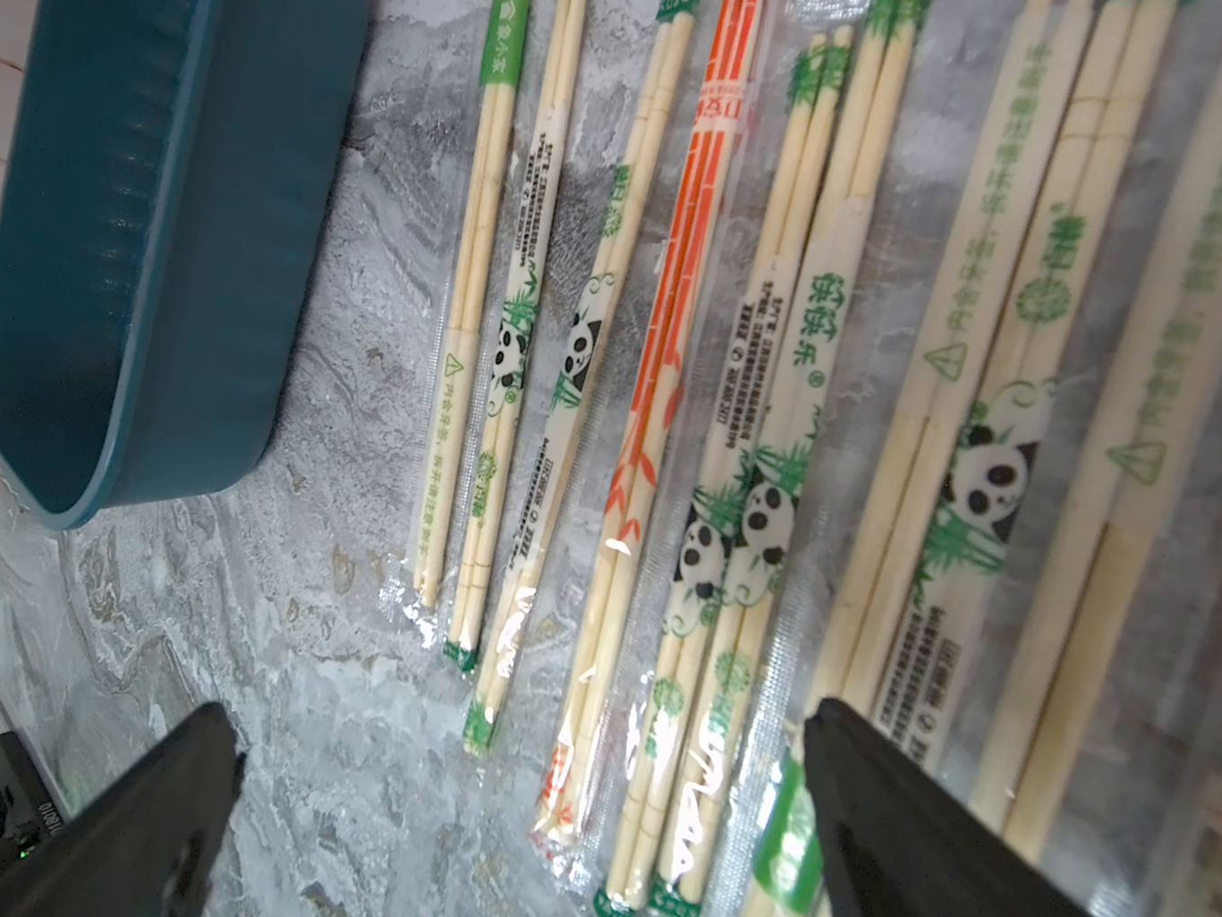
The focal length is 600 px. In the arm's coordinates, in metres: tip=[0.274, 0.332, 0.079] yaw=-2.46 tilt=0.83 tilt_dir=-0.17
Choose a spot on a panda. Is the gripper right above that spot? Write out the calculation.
Panda: at (581, 344)
Going straight down, the gripper lands at: (682, 652)
Gap right in the image ≈ -0.026 m
Gap up in the image ≈ 0.073 m
Image right, in the arm's axes = (cos(yaw), sin(yaw)) = (cos(-2.46), sin(-2.46)) = (-0.777, -0.630)
Image up, in the arm's axes = (-sin(yaw), cos(yaw)) = (0.630, -0.777)
Move = gap right × image right + gap up × image up = -0.026 × (-0.777, -0.630) + 0.073 × (0.630, -0.777) = (0.066, -0.040) m
New position = tip + move = (0.274, 0.332) + (0.066, -0.040) = (0.340, 0.292) m
Length of the move = √(0.066² + (-0.040)²) = 0.077 m
Lined up (within 0.02 m)? 0.077 ≥ 0.02, so no
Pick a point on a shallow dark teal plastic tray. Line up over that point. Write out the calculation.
Shallow dark teal plastic tray: at (175, 404)
Going straight down, the gripper lands at: (682, 652)
Gap right in the image ≈ -0.157 m
Gap up in the image ≈ 0.060 m
Image right, in the arm's axes = (cos(yaw), sin(yaw)) = (cos(-2.46), sin(-2.46)) = (-0.777, -0.630)
Image up, in the arm's axes = (-sin(yaw), cos(yaw)) = (0.630, -0.777)
Move = gap right × image right + gap up × image up = -0.157 × (-0.777, -0.630) + 0.060 × (0.630, -0.777) = (0.160, 0.052) m
New position = tip + move = (0.274, 0.332) + (0.160, 0.052) = (0.434, 0.384) m
Length of the move = √(0.160² + 0.052²) = 0.168 m
Lined up before moving (within 0.02 m)? 0.168 ≥ 0.02, so no
